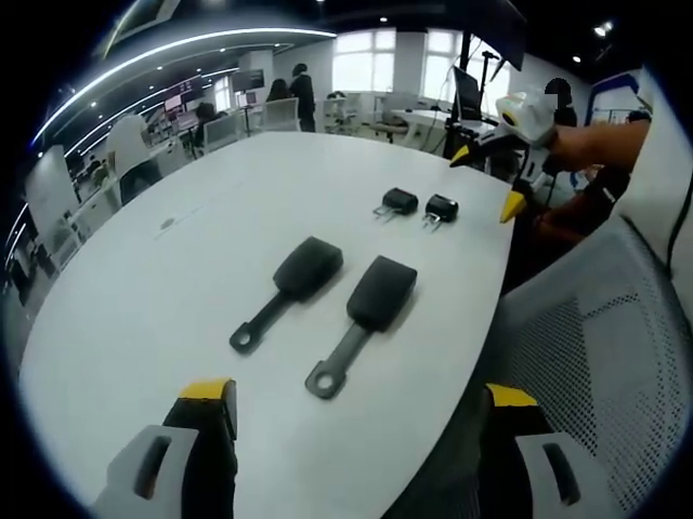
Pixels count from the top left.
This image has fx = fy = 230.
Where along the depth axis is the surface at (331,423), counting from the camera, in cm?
16.1 centimeters

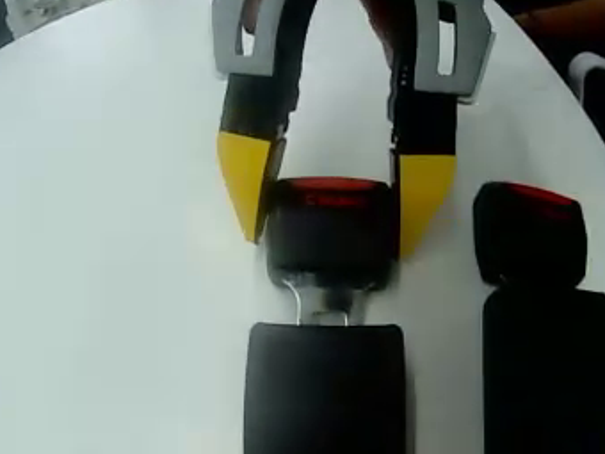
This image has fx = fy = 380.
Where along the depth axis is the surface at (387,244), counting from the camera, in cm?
14.5 centimeters

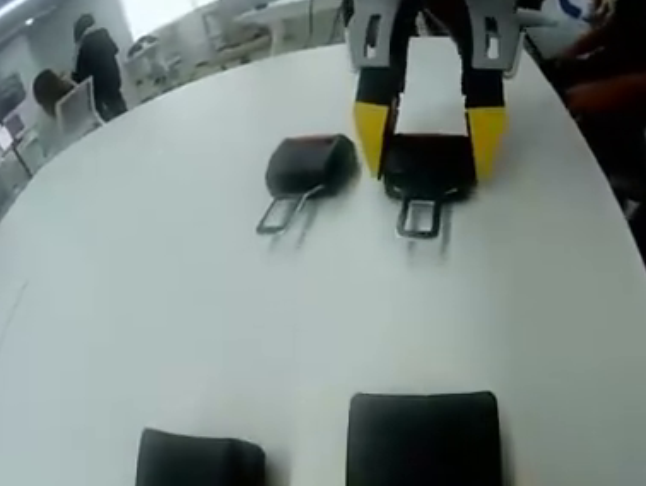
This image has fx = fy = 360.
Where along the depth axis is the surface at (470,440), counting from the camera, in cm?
8.7 centimeters

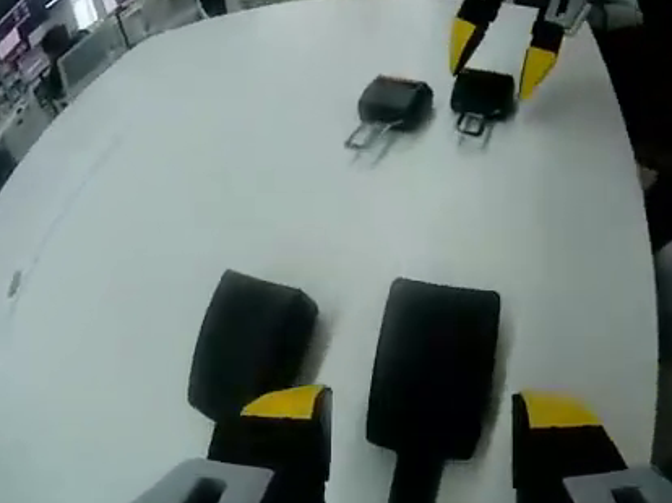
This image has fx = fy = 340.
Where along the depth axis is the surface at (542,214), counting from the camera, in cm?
19.1 centimeters

